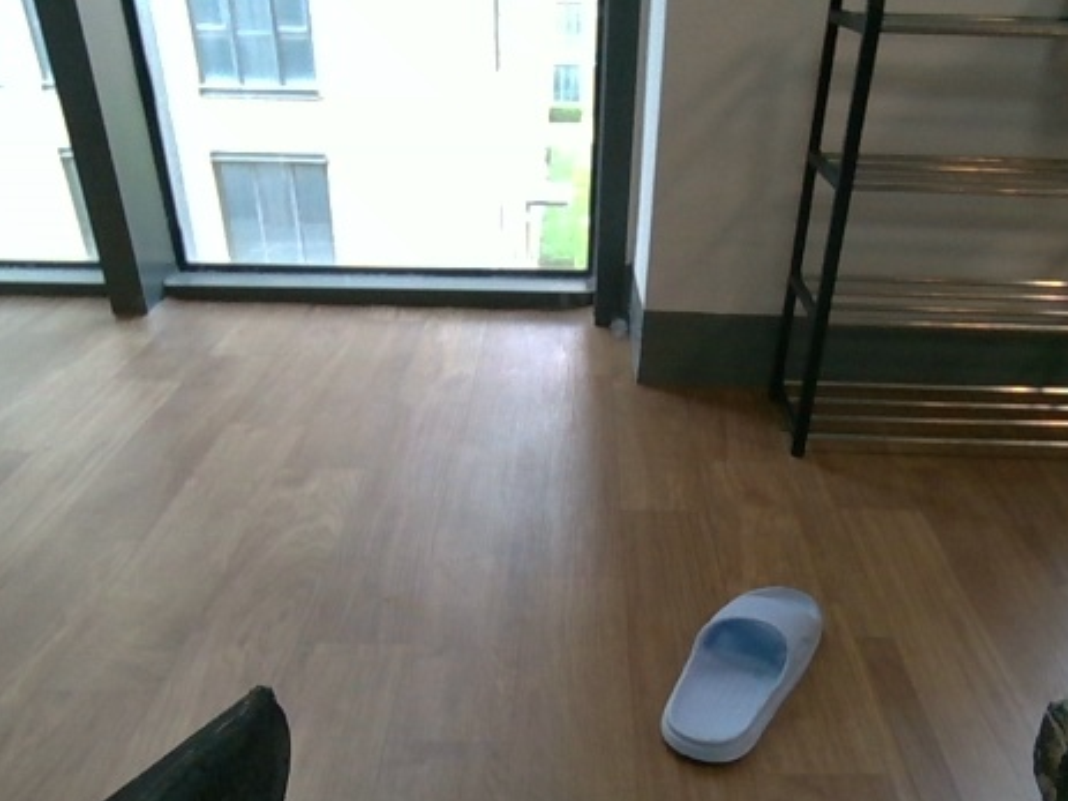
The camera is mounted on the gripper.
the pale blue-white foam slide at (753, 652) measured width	9.5 cm
